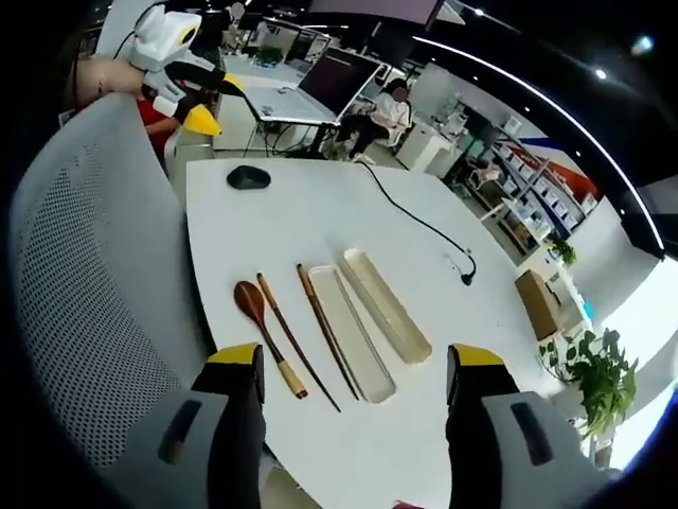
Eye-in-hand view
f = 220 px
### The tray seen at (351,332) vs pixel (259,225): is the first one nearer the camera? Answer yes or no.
yes

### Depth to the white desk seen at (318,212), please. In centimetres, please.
Somewhere near 49.4 centimetres.

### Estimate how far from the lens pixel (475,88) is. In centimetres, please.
The camera is 392.9 centimetres from pixel (475,88).

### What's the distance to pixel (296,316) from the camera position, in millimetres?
Approximately 311 millimetres.

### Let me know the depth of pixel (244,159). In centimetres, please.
That's 51.3 centimetres.

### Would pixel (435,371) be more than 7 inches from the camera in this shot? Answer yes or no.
yes

